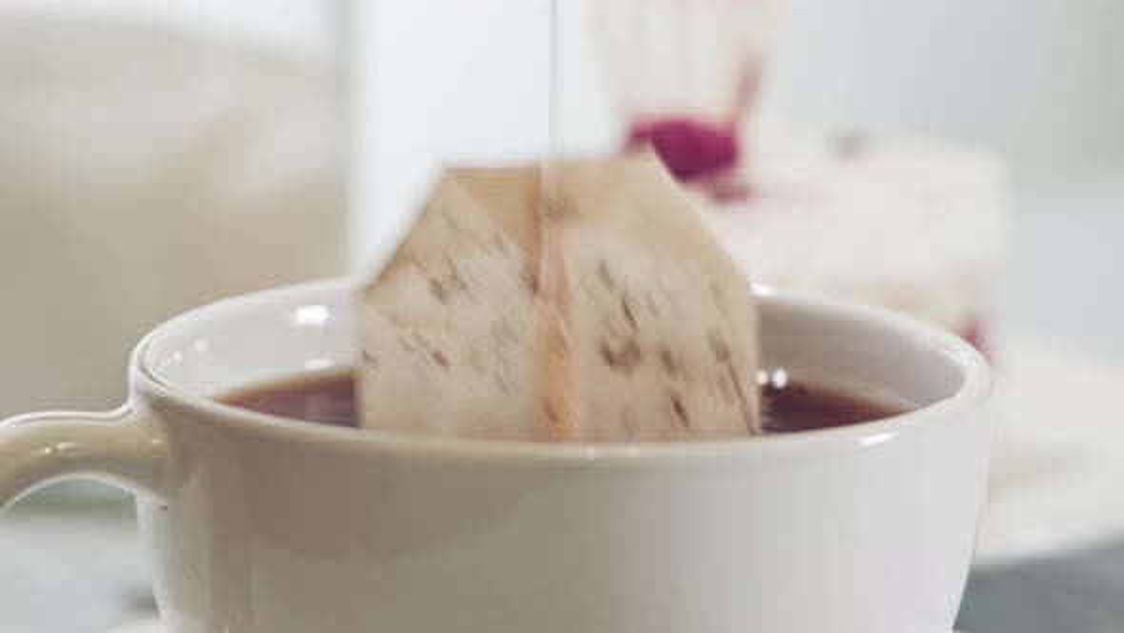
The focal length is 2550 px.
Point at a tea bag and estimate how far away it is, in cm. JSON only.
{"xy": [559, 313], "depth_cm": 28.0}
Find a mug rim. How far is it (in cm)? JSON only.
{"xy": [587, 454], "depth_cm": 25.6}
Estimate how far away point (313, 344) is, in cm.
32.3
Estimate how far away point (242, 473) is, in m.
0.265
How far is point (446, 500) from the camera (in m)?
0.257
